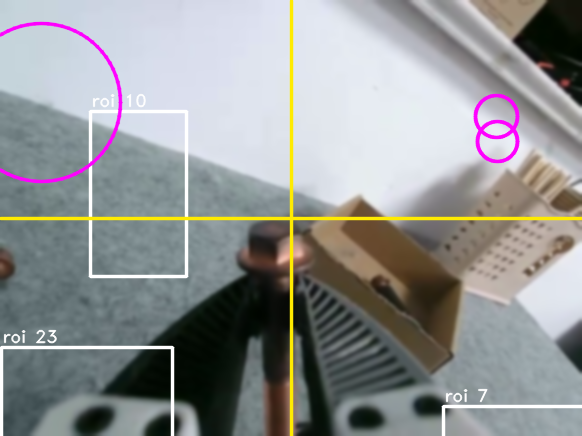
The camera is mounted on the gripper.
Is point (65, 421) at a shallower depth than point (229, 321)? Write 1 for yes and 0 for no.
1
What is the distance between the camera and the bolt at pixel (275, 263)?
12.1 cm, roughly.
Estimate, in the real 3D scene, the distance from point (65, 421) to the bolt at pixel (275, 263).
Roughly 6.5 cm.
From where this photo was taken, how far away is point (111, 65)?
Looks like 35.9 cm.
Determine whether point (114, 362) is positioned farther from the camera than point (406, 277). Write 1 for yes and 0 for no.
0
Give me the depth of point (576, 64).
Depth: 50.4 cm.
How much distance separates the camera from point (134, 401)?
Depth: 7.6 cm.
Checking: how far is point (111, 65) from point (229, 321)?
About 32.7 cm.
